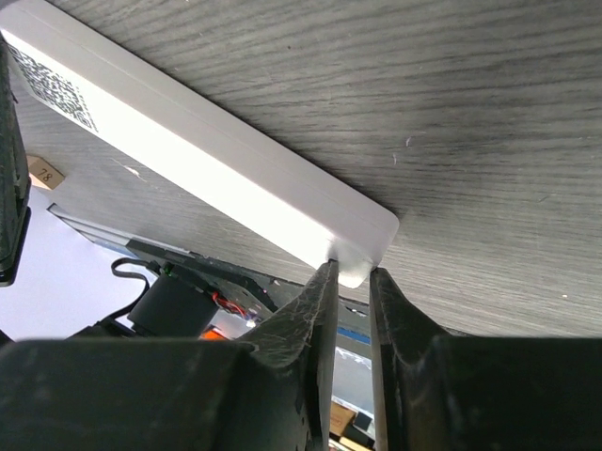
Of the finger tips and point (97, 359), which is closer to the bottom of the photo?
point (97, 359)
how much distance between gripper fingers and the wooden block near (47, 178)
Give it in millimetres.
317 millimetres
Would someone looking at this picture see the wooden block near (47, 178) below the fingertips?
no
